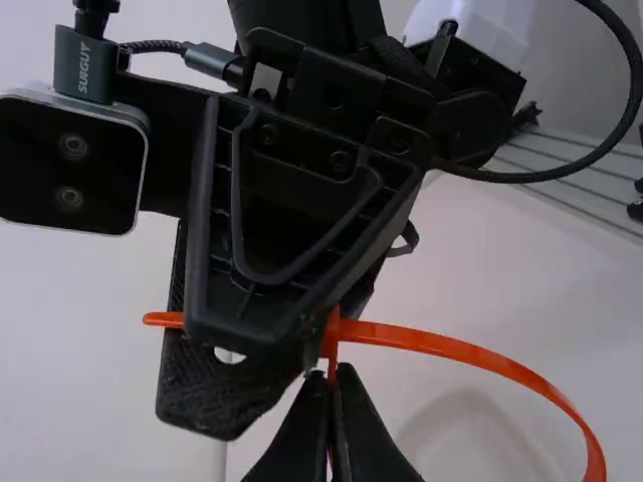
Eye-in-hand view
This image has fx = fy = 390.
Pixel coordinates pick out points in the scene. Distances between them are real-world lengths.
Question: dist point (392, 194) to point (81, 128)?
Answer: 93 mm

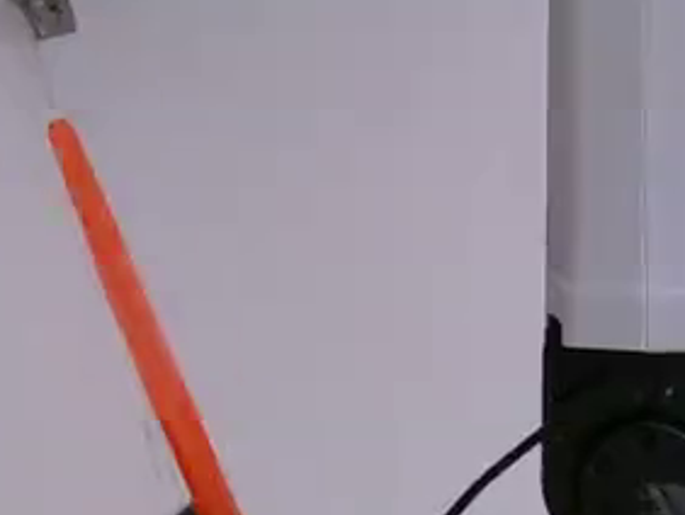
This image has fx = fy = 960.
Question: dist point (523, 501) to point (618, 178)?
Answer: 669 mm

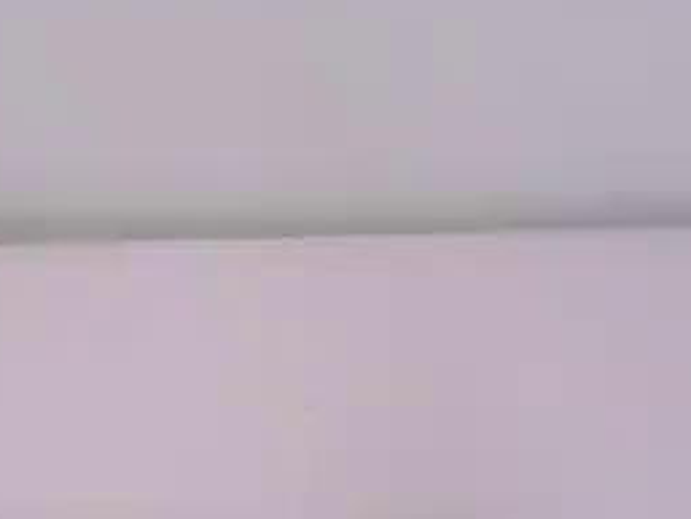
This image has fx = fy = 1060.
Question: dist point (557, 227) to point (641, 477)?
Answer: 225 mm

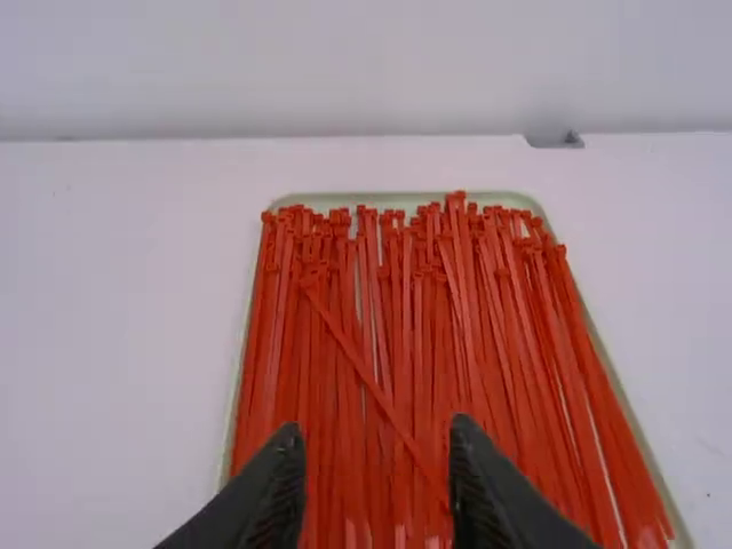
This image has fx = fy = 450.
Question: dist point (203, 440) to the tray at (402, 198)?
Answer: 277 mm

